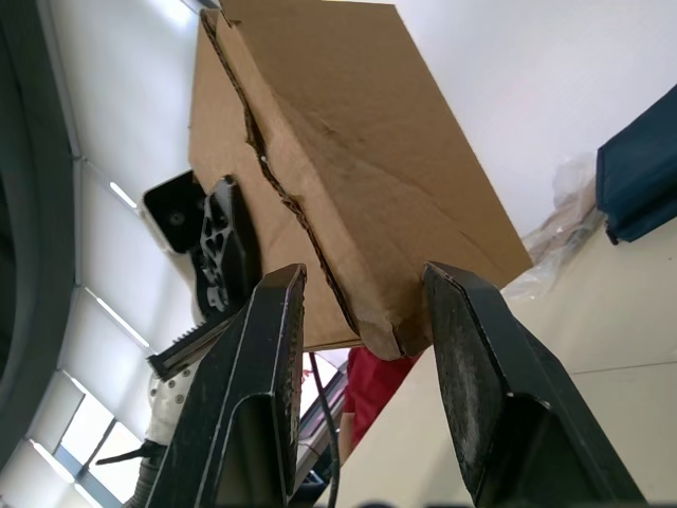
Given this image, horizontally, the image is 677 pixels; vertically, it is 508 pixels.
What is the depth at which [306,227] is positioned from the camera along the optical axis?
11.3cm

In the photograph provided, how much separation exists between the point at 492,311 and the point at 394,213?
0.152 feet

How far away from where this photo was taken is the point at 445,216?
0.118 metres

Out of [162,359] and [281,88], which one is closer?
[281,88]

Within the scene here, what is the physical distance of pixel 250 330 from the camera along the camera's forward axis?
0.226 ft

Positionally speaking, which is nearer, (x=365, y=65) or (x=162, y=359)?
(x=365, y=65)

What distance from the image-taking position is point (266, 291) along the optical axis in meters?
0.077

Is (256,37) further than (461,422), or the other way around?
(256,37)

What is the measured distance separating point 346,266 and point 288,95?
0.157 ft

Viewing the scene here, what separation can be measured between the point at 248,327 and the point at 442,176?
0.269ft

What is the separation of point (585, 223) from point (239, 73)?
56.8cm

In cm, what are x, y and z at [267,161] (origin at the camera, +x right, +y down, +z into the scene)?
(-2.2, -2.7, 12.2)

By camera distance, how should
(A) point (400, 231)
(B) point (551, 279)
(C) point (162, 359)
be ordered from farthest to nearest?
(B) point (551, 279), (C) point (162, 359), (A) point (400, 231)

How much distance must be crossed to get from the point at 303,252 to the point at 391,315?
3.4 cm

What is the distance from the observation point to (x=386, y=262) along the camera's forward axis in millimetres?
102

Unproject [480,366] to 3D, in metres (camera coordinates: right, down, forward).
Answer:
(0.022, 0.018, 0.065)

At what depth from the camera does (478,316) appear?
69 mm

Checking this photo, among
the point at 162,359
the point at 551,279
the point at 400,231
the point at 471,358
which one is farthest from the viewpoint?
the point at 551,279

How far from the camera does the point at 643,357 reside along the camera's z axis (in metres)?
0.318

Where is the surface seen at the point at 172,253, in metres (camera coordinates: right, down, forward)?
(-0.092, 0.000, 0.224)

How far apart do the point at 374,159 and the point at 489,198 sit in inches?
1.70

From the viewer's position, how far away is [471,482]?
0.230 ft

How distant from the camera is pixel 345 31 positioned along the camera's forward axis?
0.129 metres
